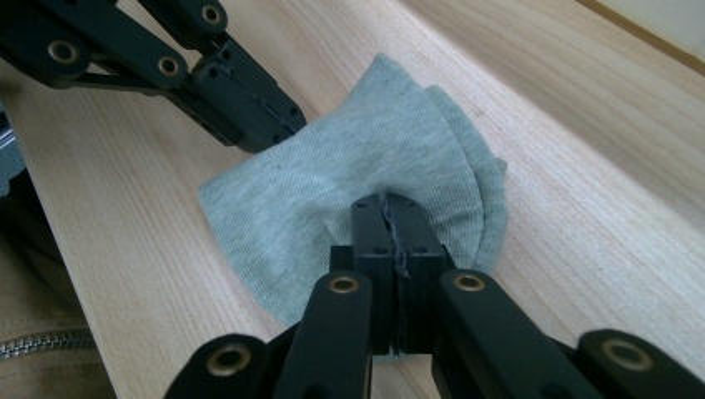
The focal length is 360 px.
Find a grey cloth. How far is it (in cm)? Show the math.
Pixel: (398, 145)
Edges: (255, 294), (477, 130)
Apparent span = sqrt((477 - 255)^2 + (294 - 130)^2) = 276 px
True span: about 7.5 cm
Distance = focal length * true span / apparent span = 360 * 7.5 / 276 = 9.8 cm
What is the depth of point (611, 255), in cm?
10.7
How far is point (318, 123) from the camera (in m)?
0.102
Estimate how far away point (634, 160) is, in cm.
11.4
